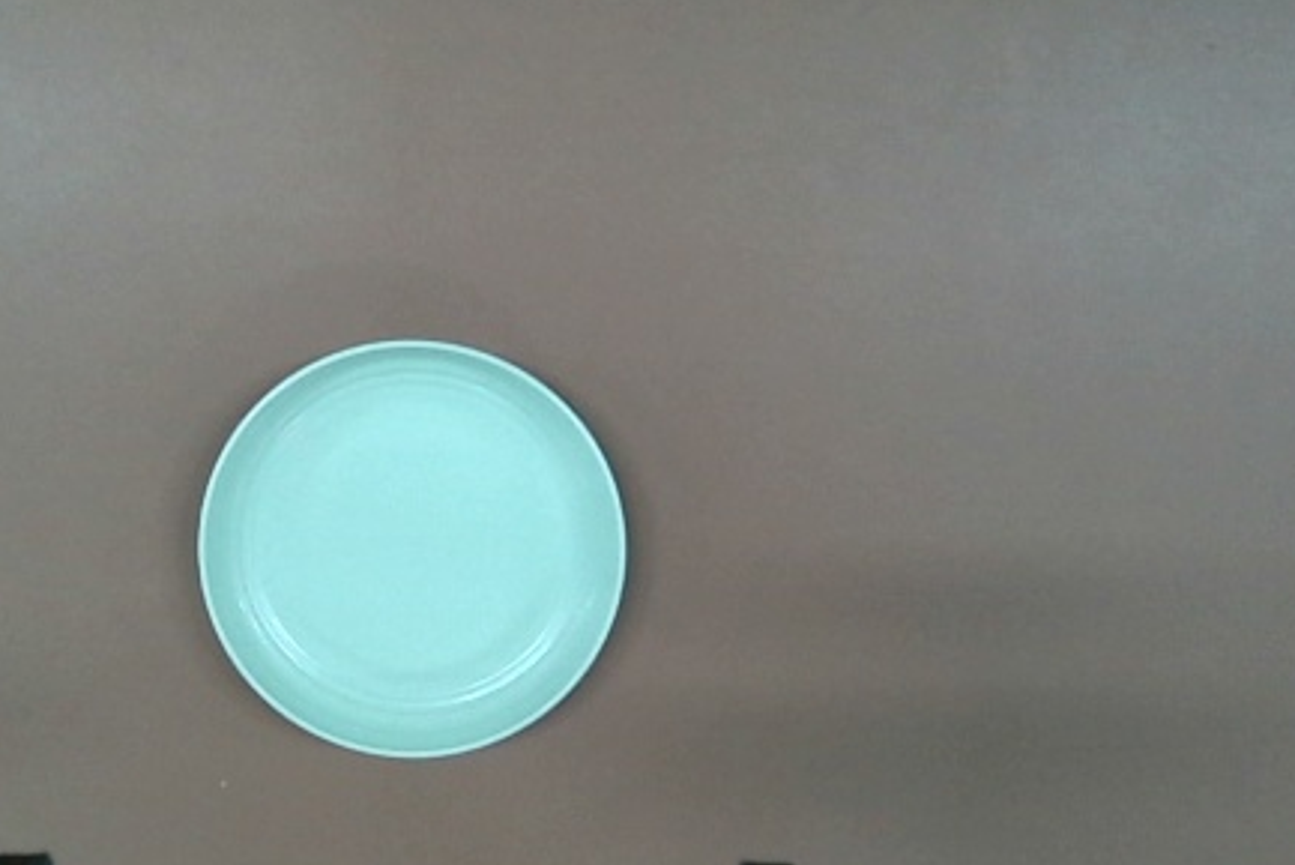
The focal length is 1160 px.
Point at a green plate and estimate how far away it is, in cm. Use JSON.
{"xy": [411, 543], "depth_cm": 55.9}
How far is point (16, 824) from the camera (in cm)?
58.6
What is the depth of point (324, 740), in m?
0.579
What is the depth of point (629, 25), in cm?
52.9
